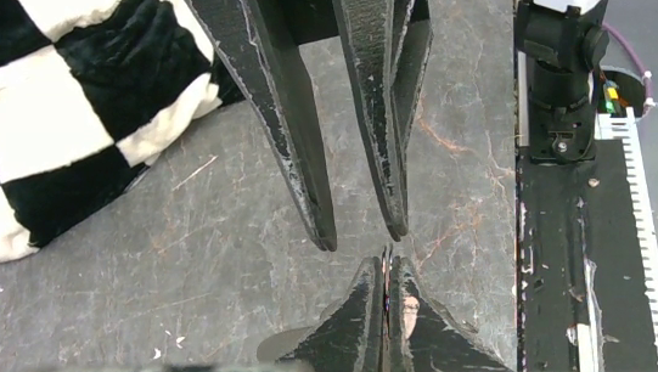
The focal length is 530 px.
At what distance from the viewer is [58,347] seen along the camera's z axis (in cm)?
57.6

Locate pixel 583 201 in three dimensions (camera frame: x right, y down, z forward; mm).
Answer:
(261, 15, 513)

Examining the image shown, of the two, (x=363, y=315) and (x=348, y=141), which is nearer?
(x=363, y=315)

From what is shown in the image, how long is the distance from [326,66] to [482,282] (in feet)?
1.284

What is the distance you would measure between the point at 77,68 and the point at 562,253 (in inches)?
21.40

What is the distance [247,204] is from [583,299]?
377 millimetres

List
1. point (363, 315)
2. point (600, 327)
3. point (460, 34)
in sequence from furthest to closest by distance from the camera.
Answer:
point (460, 34) → point (600, 327) → point (363, 315)

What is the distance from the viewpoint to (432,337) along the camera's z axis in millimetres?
88

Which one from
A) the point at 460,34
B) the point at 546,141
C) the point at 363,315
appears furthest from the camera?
the point at 460,34

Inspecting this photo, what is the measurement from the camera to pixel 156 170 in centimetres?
69.8

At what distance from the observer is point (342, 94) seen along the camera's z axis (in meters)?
0.702

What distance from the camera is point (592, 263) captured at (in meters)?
0.470

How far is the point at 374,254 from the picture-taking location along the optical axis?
544 millimetres

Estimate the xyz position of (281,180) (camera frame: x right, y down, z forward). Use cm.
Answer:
(-5.4, -0.6, 63.7)

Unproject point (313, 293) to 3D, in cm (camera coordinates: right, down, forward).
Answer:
(-1.5, 10.9, 53.5)

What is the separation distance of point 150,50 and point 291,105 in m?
0.549

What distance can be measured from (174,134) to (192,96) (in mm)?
52

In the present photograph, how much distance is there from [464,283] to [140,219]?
0.390 meters

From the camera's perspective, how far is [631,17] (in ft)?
2.141

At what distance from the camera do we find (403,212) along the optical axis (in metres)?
0.142

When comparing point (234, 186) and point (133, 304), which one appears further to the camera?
point (234, 186)

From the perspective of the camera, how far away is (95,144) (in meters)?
0.613

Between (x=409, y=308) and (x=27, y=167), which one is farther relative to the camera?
(x=27, y=167)
